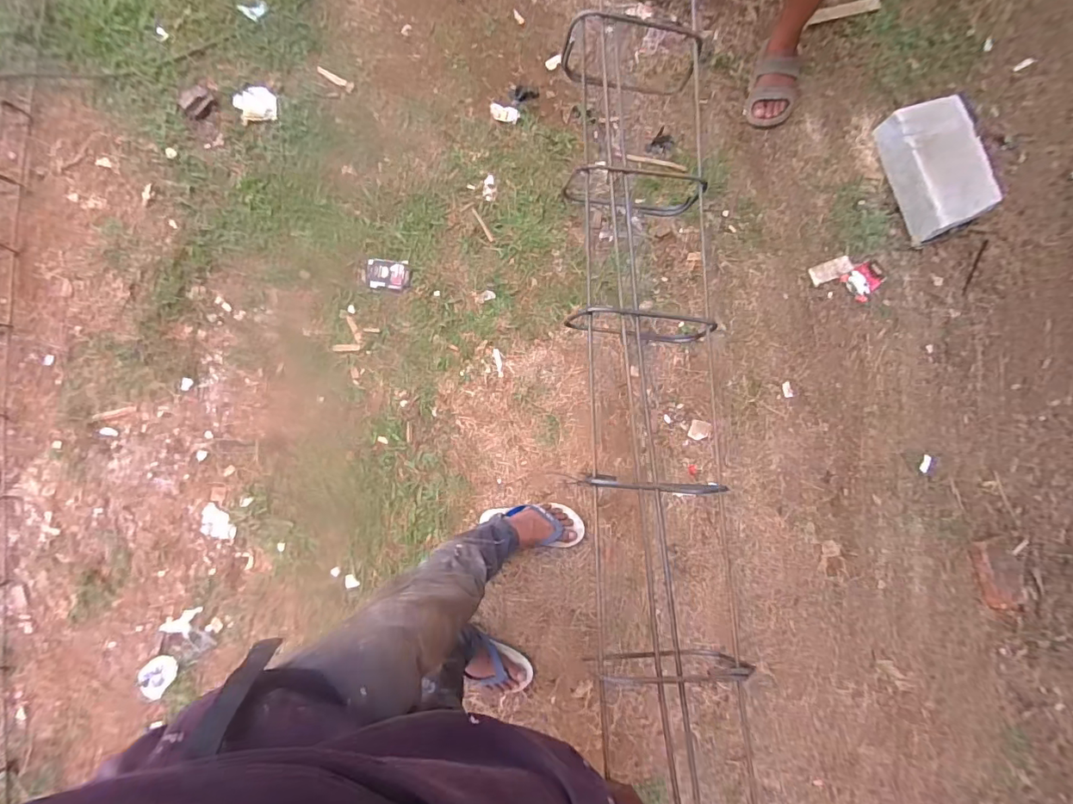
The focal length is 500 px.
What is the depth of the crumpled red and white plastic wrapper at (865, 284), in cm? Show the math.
Edge pixels: (849, 293), (880, 268)
Actual size ~ 10.7 cm
Size in pixels = sqrt((880 - 849)**2 + (293 - 268)**2) = 40 px
Depth = focal length * actual size / size in pixels = 500 * 10.7 / 40 = 133.8 cm
